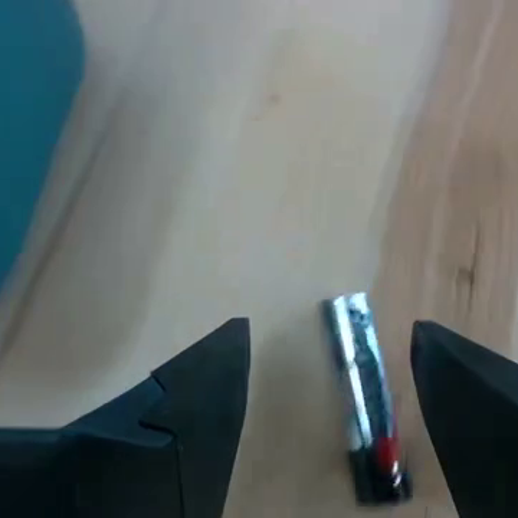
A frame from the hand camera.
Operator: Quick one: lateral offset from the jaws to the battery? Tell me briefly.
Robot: Looks like 1.2 centimeters to the right.
